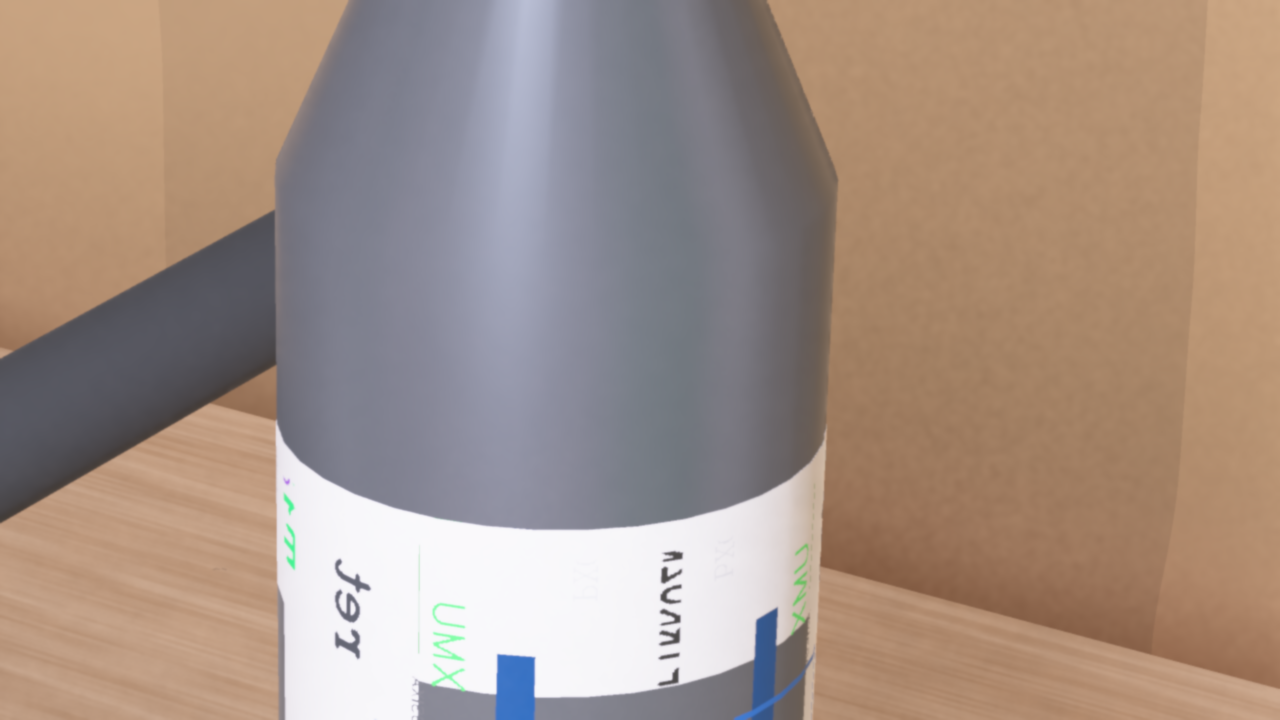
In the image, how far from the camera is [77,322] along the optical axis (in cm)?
61.0

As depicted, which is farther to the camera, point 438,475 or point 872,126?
point 872,126

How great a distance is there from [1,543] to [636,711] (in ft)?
1.169

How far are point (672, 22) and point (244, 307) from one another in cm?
13.7

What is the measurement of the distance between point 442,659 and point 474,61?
80mm

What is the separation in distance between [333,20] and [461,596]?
463mm

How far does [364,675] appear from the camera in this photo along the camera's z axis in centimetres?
53.1

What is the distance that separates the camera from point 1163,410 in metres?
0.883

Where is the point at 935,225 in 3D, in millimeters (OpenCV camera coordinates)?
(67, -30, 898)

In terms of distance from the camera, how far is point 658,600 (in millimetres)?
521

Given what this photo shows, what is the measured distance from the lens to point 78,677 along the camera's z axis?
2.617ft

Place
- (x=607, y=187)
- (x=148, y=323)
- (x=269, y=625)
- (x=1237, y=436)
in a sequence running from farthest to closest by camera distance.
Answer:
(x=1237, y=436) → (x=269, y=625) → (x=148, y=323) → (x=607, y=187)

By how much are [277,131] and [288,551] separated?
45.3 cm

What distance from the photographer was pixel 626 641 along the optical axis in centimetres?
52.2

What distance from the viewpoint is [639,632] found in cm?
52.2

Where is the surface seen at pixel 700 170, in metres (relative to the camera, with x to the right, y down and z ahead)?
(0.008, -0.024, 0.506)

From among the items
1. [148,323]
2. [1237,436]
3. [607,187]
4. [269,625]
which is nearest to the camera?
[607,187]

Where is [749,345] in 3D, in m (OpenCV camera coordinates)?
(0.014, -0.002, 0.515)

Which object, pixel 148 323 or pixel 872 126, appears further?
pixel 872 126

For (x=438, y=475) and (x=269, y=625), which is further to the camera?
(x=269, y=625)

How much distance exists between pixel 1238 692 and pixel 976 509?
0.124m

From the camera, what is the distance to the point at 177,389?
61.1 centimetres

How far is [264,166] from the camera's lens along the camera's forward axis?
0.990m
